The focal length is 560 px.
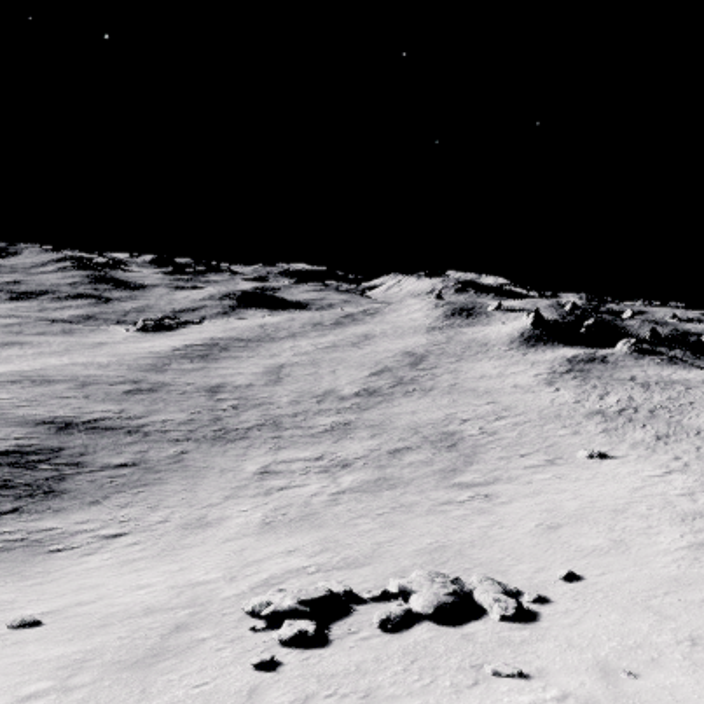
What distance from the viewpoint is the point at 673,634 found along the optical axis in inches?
431

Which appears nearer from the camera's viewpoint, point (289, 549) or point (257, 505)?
point (289, 549)

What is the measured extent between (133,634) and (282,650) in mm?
4192

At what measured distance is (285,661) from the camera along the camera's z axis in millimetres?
11111

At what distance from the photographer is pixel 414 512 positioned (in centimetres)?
2397

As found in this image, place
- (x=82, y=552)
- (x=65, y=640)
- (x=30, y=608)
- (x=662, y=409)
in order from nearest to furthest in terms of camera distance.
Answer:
(x=65, y=640), (x=30, y=608), (x=82, y=552), (x=662, y=409)

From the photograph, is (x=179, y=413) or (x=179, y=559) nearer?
(x=179, y=559)

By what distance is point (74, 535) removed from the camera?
22174 mm

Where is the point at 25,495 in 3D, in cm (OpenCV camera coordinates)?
(-1572, 699, 2580)

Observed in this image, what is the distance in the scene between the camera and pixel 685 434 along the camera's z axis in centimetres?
3846

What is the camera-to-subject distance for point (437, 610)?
495 inches

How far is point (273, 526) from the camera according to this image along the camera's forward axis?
75.9 ft

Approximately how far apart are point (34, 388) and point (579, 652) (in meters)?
50.7

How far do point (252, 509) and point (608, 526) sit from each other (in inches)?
602

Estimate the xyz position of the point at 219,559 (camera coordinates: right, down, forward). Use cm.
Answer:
(-471, 741, 1911)

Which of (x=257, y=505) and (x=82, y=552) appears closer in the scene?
(x=82, y=552)

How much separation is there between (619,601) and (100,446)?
103ft

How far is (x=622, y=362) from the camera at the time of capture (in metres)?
71.3

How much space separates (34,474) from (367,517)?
18.1m

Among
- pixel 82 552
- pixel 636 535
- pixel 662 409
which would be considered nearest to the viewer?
pixel 636 535

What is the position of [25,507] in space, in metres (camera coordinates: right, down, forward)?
(-14.93, 7.19, 24.48)

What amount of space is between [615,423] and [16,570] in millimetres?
39711

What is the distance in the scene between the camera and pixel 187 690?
10.2 meters
